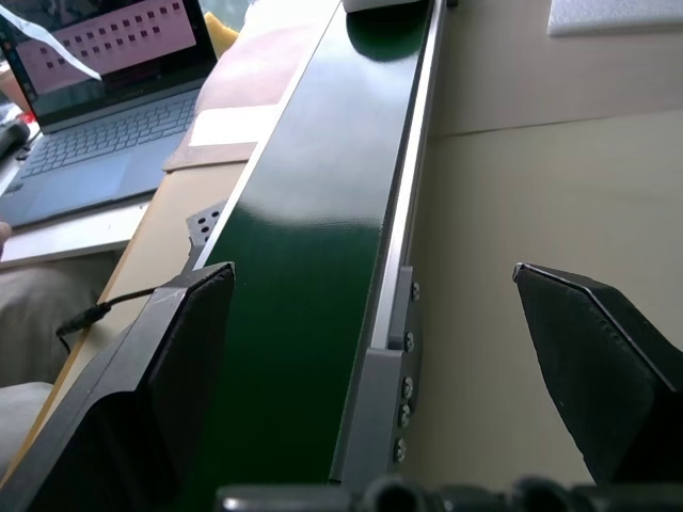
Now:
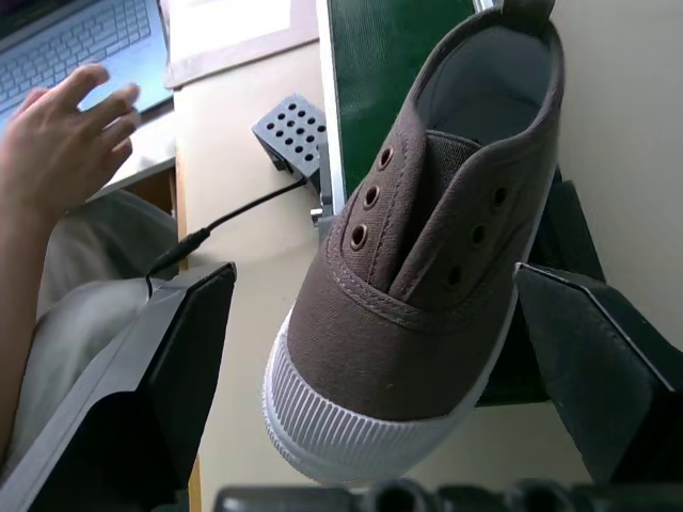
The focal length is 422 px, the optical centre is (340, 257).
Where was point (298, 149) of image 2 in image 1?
hidden
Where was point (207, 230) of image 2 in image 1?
[107, 305]
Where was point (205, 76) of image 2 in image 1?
[194, 166]
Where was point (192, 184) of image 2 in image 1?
[133, 257]
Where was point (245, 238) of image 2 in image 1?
hidden
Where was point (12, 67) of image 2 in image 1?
[90, 131]
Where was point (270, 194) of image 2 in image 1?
hidden
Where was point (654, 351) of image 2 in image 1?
on the gripper
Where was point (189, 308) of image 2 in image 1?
on the gripper
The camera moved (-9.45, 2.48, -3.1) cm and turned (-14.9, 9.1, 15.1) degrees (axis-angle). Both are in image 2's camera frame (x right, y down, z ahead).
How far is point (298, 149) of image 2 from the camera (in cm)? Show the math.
Match in image 1: hidden, so can't triangulate
Estimated depth ≈ 25.9 cm
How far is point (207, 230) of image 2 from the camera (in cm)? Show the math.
Match in image 1: (107, 305)
Lens distortion: small
Corrected for the turn = (107, 305) rotated by (14.9, -9.1, -15.1) degrees = (24, 269)
Disparity in x = 24 - 207 = -183 px
Pixels from centre = 24 - 340 = -316 px
Depth = (focal length × move right - pixels from centre × move ahead) / disparity = (422 × (-9.45) - (-316) × (-3.1)) / (-183) = (-3987.9 - 979.6) / (-183) = -4967.5 / (-183) = 27.1 cm
